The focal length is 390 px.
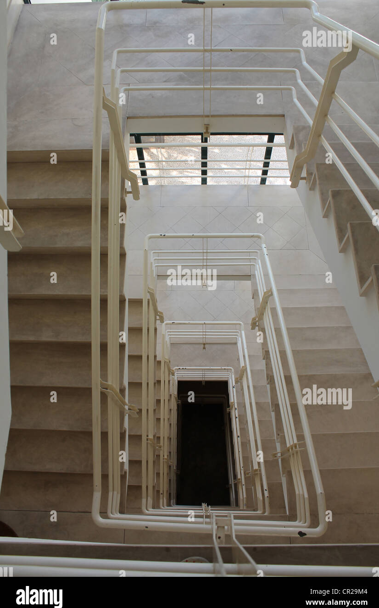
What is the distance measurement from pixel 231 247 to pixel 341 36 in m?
4.42

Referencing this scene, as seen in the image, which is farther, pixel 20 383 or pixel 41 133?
pixel 41 133

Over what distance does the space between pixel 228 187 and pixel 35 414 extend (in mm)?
5013

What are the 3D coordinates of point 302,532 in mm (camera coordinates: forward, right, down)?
(1292, 368, 746)

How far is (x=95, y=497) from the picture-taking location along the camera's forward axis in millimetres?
1326

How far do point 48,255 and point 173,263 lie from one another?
2526mm

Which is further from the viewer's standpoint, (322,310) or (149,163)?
(149,163)

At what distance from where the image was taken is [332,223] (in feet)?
6.62

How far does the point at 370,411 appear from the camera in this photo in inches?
102

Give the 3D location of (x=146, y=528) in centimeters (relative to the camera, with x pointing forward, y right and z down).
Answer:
(122, -13, 69)

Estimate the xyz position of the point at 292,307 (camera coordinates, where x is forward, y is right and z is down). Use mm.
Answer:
(4127, 1088, 35)

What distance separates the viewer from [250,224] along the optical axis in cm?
603

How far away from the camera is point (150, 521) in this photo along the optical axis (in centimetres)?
143

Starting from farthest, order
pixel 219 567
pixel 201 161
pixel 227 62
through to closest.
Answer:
1. pixel 201 161
2. pixel 227 62
3. pixel 219 567

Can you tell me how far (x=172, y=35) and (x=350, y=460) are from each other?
4.01m

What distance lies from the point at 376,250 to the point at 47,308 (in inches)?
73.6

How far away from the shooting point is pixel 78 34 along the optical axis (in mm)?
3801

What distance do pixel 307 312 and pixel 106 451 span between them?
2.63 meters

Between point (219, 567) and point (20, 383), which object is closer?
point (219, 567)

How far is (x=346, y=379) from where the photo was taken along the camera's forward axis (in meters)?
2.79

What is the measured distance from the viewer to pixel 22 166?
2851mm

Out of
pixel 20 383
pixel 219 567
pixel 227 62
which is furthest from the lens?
pixel 227 62

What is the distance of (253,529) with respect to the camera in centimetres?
118
